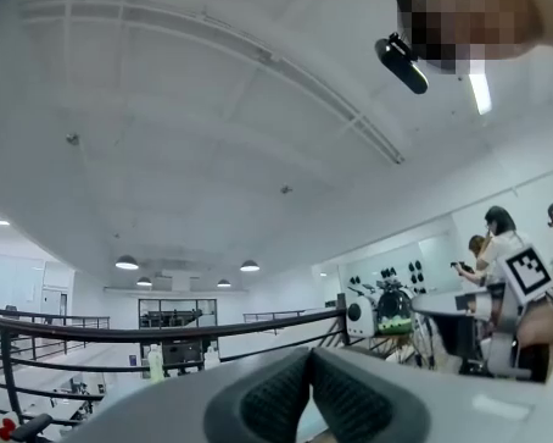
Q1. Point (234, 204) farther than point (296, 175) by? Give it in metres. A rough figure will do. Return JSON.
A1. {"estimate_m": 0.7}

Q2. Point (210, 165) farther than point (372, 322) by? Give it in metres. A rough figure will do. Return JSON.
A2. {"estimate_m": 2.0}

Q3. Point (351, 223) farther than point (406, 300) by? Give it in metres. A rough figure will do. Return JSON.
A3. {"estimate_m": 2.5}

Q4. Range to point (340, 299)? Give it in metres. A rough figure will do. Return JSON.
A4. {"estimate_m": 3.7}

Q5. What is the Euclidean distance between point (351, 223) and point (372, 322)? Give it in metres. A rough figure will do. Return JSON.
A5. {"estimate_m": 2.7}

